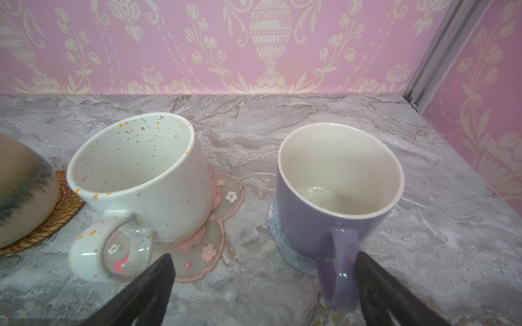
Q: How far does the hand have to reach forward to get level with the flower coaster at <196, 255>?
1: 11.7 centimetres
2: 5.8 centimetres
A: 2
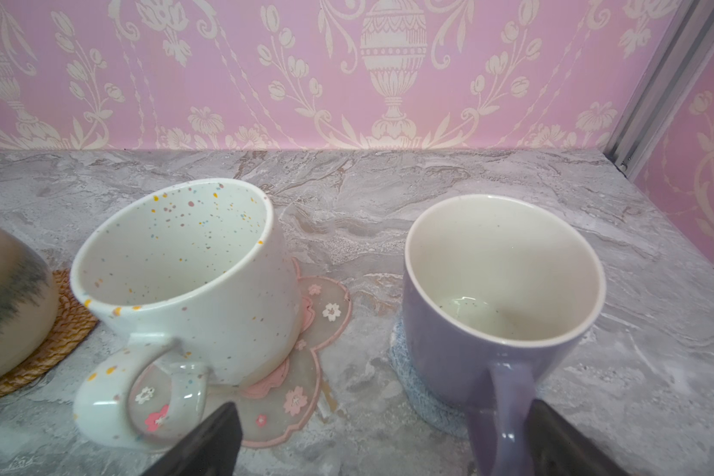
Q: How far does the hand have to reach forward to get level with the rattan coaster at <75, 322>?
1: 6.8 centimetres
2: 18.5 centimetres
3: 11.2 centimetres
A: 3
